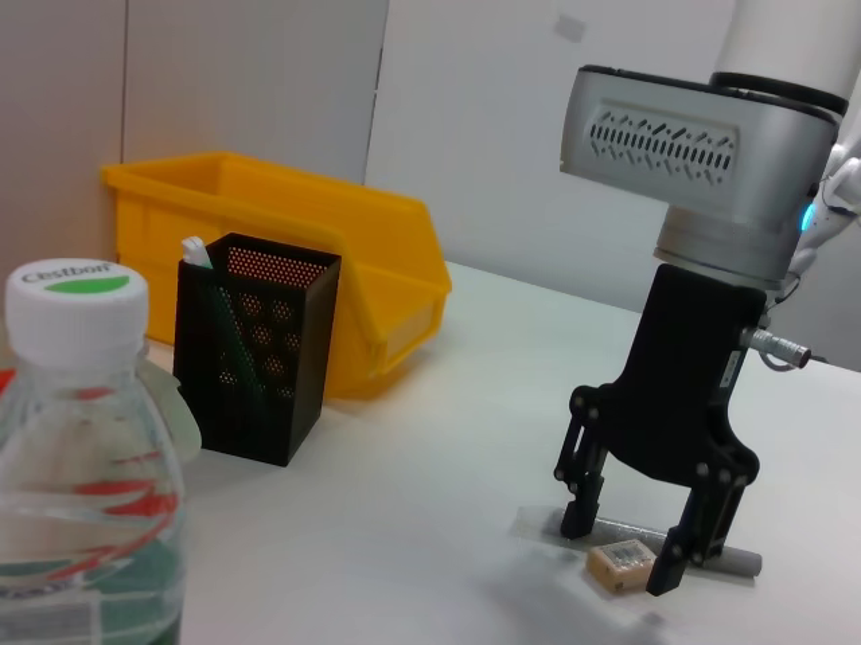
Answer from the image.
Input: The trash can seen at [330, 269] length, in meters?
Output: Roughly 0.130 m.
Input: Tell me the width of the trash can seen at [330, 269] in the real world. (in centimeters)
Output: Roughly 9.2 cm.
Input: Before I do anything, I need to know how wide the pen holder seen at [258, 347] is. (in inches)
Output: Roughly 3.6 in.
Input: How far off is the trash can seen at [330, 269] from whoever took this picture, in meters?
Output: Roughly 0.466 m.
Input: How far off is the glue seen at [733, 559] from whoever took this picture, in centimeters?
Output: Roughly 44.2 cm.
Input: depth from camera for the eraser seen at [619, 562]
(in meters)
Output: Roughly 0.414 m.
